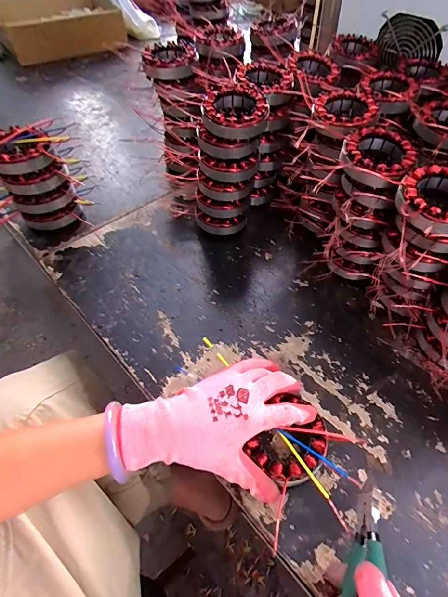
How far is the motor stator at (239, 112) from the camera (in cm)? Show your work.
Edges: (201, 112), (269, 112)
Real size ≈ 9.0 cm
Apparent size = 269 − 201 = 68 px
Focal length ≈ 340 px
Distance = focal length × real size / apparent size = 340 × 9.0 / 68 = 45.0 cm
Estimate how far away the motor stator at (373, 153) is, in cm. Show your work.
Edges: (339, 157), (417, 157)
Real size ≈ 9.4 cm
Apparent size = 417 − 339 = 78 px
Distance = focal length × real size / apparent size = 340 × 9.4 / 78 = 41.0 cm
